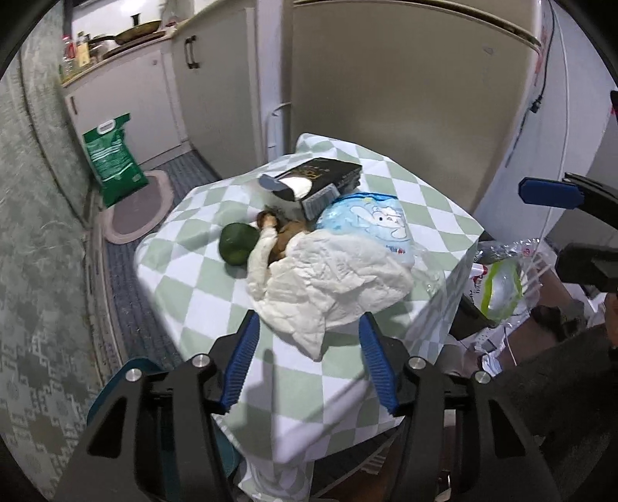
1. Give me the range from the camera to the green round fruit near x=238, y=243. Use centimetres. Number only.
15.8
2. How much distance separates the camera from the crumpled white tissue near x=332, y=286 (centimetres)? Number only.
12.5
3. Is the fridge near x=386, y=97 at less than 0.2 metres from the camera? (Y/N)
N.
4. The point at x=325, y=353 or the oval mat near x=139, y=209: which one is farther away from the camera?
oval mat near x=139, y=209
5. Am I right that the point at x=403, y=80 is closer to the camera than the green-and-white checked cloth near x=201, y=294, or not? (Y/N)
N.
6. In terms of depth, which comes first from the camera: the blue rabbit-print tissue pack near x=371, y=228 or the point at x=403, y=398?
point at x=403, y=398
